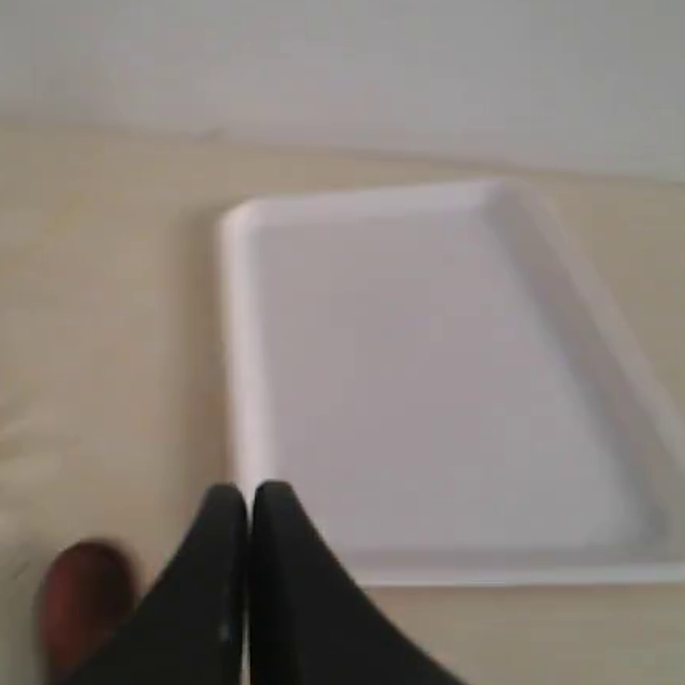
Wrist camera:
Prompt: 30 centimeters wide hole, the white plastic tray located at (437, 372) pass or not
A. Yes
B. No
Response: A. Yes

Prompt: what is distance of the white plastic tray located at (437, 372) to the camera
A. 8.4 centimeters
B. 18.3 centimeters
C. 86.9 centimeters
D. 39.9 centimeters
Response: D. 39.9 centimeters

